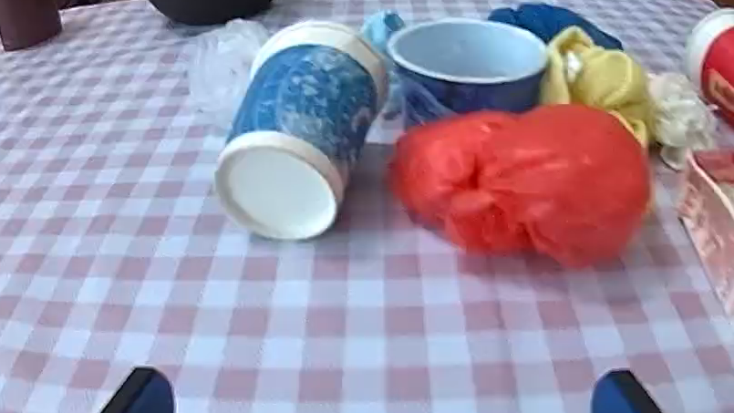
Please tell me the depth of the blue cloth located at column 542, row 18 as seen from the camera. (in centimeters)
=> 32.7 centimeters
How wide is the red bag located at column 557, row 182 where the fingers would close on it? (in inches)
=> 2.1 inches
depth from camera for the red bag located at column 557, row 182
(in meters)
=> 0.189 meters
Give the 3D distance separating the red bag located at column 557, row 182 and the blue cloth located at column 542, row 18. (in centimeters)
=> 18.5 centimeters
